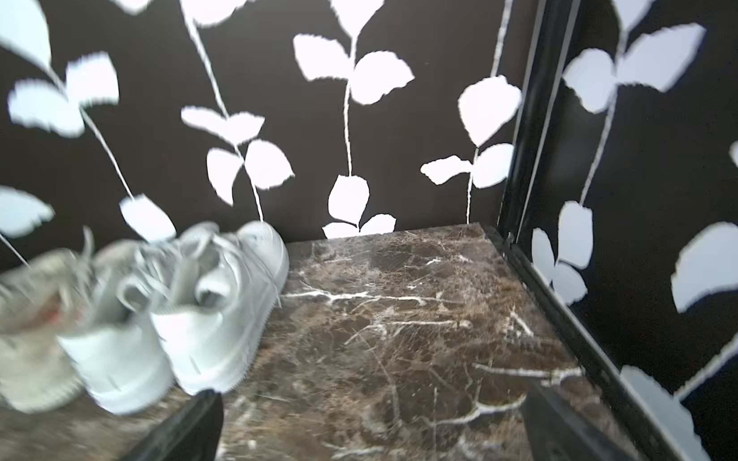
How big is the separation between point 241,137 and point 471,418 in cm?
47.6

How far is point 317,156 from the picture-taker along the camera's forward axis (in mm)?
509

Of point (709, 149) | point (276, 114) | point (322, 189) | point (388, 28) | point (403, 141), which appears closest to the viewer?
point (709, 149)

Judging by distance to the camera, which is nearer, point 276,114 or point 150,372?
point 150,372

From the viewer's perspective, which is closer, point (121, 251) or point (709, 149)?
point (709, 149)

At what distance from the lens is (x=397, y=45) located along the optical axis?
0.43 m

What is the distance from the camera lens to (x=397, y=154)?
0.52 metres

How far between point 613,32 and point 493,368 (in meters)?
0.37

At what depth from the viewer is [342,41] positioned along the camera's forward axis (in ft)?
1.38

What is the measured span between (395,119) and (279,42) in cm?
19.6

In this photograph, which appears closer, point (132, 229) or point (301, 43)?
point (301, 43)

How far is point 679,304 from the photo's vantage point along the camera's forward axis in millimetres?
299

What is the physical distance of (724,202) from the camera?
0.831ft

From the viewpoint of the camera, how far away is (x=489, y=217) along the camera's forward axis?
0.60 meters

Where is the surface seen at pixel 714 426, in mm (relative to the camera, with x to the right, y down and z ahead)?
(320, 168, 278)

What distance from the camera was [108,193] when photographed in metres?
0.51

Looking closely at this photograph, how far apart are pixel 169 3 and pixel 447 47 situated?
371 millimetres

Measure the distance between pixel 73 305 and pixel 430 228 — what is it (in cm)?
53.3

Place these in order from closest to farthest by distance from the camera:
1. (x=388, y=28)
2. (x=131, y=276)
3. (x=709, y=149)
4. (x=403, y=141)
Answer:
(x=709, y=149)
(x=131, y=276)
(x=388, y=28)
(x=403, y=141)

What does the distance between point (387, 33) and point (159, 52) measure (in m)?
0.31

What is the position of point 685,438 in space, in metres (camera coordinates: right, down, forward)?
(0.316, 0.193, 0.301)

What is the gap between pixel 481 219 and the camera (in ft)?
1.97

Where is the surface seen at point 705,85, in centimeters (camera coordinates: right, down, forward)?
(28.2, -11.3, 25.2)
